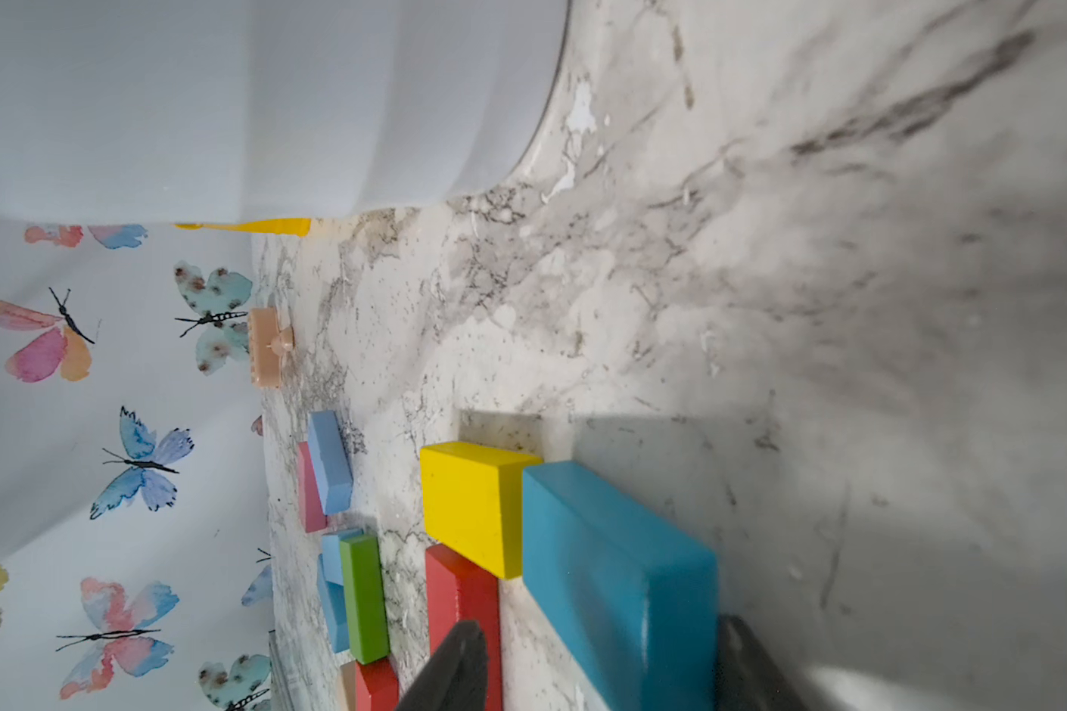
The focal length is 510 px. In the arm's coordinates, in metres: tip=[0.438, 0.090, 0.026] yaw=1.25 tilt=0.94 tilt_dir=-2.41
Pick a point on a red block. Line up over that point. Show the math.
Red block: pixel (461, 585)
Going straight down, the gripper lands at: (598, 647)
Offset right in the image ≈ -0.080 m
Offset up in the image ≈ -0.020 m, after correcting for the viewing angle (in raw pixels, the point is above the landing spot)
Image right, in the arm's axes = (cos(yaw), sin(yaw)) = (cos(1.25), sin(1.25)) = (0.315, 0.949)
Image up, in the arm's axes = (-sin(yaw), cos(yaw)) = (-0.949, 0.315)
Move = offset right × image right + offset up × image up = -0.080 × (0.315, 0.949) + (-0.020) × (-0.949, 0.315) = (-0.006, -0.082) m
New position = tip + move = (0.438, 0.090) + (-0.006, -0.082) = (0.432, 0.008) m
Distance to move = √((-0.006)² + (-0.082)²) = 0.082 m
Already lined up (within 0.02 m)? 0.082 ≥ 0.02, so no
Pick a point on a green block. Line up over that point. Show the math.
Green block: pixel (361, 547)
Going straight down, the gripper lands at: (598, 647)
Offset right in the image ≈ -0.223 m
Offset up in the image ≈ -0.055 m, after correcting for the viewing angle (in raw pixels, the point is above the landing spot)
Image right, in the arm's axes = (cos(yaw), sin(yaw)) = (cos(1.25), sin(1.25)) = (0.315, 0.949)
Image up, in the arm's axes = (-sin(yaw), cos(yaw)) = (-0.949, 0.315)
Move = offset right × image right + offset up × image up = -0.223 × (0.315, 0.949) + (-0.055) × (-0.949, 0.315) = (-0.018, -0.229) m
New position = tip + move = (0.438, 0.090) + (-0.018, -0.229) = (0.420, -0.139) m
Distance to move = √((-0.018)² + (-0.229)²) = 0.230 m
Already lined up (within 0.02 m)? 0.230 ≥ 0.02, so no
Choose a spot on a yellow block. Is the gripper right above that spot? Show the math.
Yellow block: pixel (471, 474)
Going straight down, the gripper lands at: (598, 647)
Offset right in the image ≈ -0.066 m
Offset up in the image ≈ 0.017 m
Image right, in the arm's axes = (cos(yaw), sin(yaw)) = (cos(1.25), sin(1.25)) = (0.315, 0.949)
Image up, in the arm's axes = (-sin(yaw), cos(yaw)) = (-0.949, 0.315)
Move = offset right × image right + offset up × image up = -0.066 × (0.315, 0.949) + 0.017 × (-0.949, 0.315) = (-0.037, -0.057) m
New position = tip + move = (0.438, 0.090) + (-0.037, -0.057) = (0.401, 0.033) m
Distance to move = √((-0.037)² + (-0.057)²) = 0.068 m
Lined up (within 0.02 m)? 0.068 ≥ 0.02, so no
